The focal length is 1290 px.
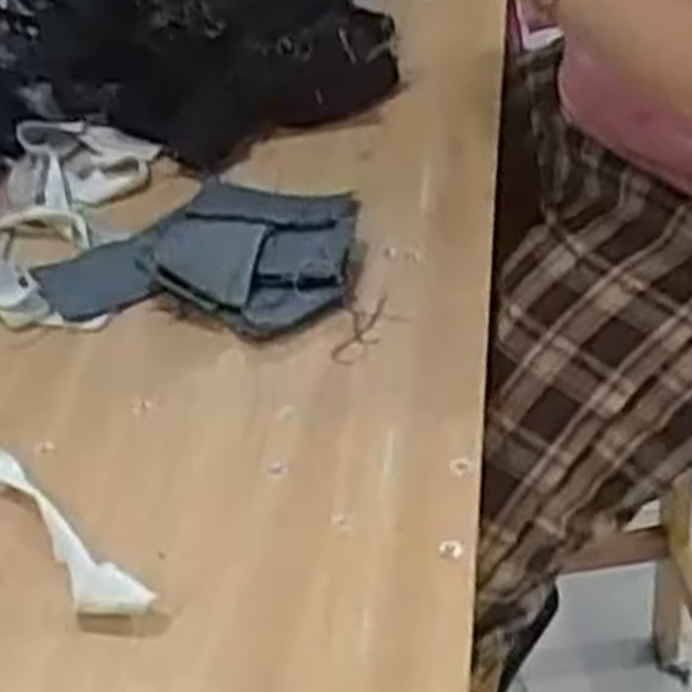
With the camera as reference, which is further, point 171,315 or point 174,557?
point 171,315

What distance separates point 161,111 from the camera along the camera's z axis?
1014 mm

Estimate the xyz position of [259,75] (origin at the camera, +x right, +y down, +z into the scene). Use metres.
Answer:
(-0.065, -0.201, 0.972)

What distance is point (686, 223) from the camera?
2.621 feet

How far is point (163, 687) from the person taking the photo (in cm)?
59.6

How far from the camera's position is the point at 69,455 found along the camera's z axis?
733 millimetres

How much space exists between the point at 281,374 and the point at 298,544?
132 mm

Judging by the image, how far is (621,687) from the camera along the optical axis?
61.75 inches

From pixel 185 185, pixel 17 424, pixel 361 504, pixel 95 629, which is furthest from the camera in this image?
pixel 185 185

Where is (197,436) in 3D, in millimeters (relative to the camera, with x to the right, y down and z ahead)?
(-85, 52, 736)

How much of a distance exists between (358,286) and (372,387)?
0.088 metres

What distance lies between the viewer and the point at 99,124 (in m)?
1.006

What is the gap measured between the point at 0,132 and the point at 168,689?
1.691 ft

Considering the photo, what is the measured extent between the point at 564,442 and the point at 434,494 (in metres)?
0.106

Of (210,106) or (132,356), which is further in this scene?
(210,106)

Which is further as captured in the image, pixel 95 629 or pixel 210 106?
pixel 210 106

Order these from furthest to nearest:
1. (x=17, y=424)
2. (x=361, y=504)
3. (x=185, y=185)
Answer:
(x=185, y=185) → (x=17, y=424) → (x=361, y=504)

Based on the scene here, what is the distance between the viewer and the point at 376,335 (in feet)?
2.630

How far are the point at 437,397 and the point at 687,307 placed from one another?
0.160 m

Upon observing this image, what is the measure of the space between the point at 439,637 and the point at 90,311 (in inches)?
13.28

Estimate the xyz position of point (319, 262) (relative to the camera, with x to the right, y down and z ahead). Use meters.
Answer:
(-0.018, -0.054, 0.835)

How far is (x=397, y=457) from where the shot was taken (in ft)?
2.377

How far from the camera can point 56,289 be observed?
839mm
